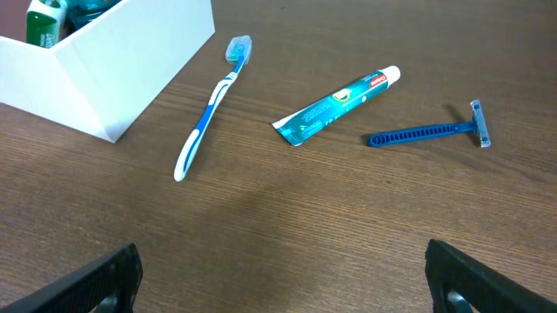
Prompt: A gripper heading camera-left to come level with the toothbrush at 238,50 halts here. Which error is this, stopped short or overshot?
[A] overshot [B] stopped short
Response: [B]

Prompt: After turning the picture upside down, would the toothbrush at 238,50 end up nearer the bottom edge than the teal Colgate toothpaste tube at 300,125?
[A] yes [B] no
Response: [A]

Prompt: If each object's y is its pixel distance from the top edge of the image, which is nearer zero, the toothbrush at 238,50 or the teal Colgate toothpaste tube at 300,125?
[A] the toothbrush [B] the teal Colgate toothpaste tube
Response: [A]

